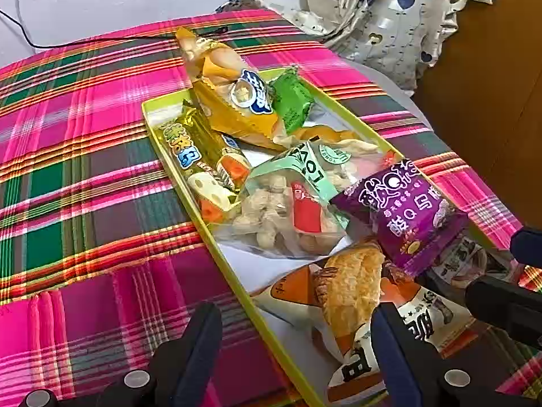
Q: the purple packet how wide
[a] 1.7 in [b] 6.0 in [c] 2.6 in [d] 4.0 in
A: a
